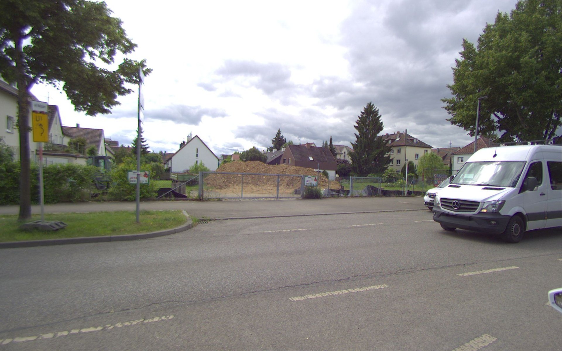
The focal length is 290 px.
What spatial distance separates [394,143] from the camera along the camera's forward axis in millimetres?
76804

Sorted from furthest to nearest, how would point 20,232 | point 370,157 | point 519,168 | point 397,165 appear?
point 397,165 > point 370,157 > point 519,168 > point 20,232

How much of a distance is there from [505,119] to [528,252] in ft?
52.7

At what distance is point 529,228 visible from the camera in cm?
917

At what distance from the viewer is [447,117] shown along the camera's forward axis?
1982cm

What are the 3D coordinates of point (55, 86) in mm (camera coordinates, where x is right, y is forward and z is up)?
(-6143, 7766, 2364)

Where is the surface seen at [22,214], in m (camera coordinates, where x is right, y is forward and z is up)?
(-6.54, 7.24, -0.90)

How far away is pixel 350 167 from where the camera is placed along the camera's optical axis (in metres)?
76.8

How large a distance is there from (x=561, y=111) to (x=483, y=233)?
53.4 feet

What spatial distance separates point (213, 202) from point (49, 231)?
676cm

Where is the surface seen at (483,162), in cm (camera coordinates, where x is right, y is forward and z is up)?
(678, 976, 49)

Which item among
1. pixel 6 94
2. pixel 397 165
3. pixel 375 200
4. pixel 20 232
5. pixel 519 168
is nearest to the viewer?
pixel 20 232

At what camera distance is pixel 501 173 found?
958 cm

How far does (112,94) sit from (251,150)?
223 feet

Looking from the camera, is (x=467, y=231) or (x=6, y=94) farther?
(x=6, y=94)

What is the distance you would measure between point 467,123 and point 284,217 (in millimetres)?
15923

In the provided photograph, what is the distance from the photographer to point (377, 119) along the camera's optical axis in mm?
72297

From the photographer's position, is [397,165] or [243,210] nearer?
[243,210]

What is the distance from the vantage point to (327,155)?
6915 cm

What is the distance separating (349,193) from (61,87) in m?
14.8

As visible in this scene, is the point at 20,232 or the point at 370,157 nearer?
the point at 20,232

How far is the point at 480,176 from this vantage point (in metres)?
9.76

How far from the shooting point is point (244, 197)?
1536 cm
